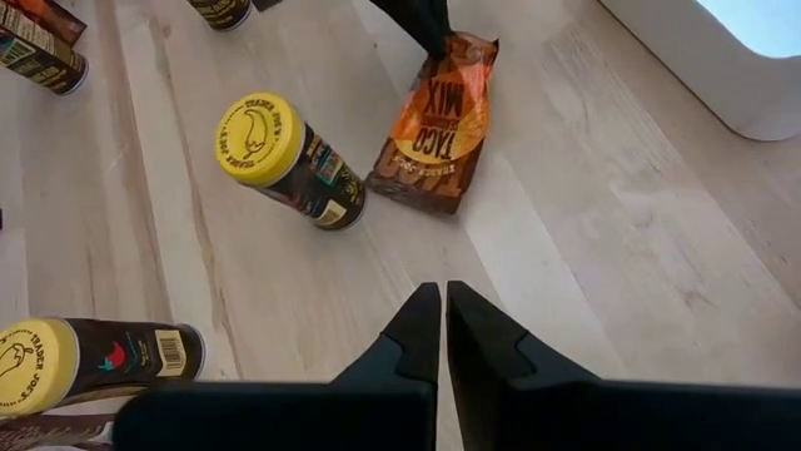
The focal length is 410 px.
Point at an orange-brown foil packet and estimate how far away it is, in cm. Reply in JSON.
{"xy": [423, 169], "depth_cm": 27.6}
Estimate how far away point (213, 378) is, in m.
0.291
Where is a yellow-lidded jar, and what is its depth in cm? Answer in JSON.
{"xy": [40, 342], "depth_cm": 20.4}
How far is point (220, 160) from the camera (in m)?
0.207
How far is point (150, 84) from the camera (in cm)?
39.5
